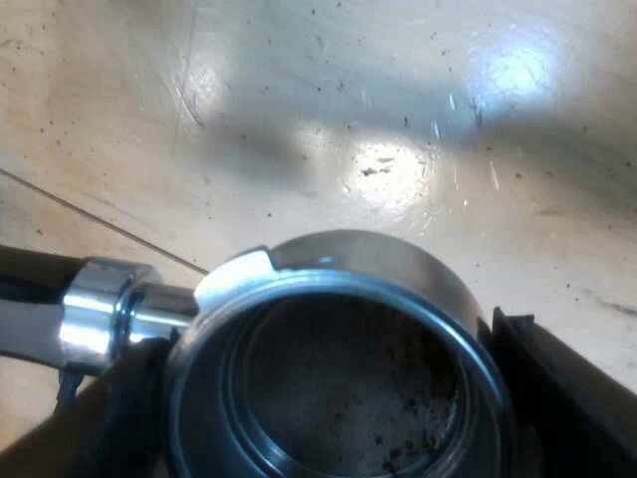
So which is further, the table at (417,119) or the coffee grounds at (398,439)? the table
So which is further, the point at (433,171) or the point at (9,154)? the point at (9,154)
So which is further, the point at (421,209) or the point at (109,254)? the point at (109,254)
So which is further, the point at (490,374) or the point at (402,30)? the point at (402,30)
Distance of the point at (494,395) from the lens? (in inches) 3.9 inches
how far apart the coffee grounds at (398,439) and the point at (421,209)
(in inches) 5.5 inches
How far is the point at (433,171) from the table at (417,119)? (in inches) 0.9 inches
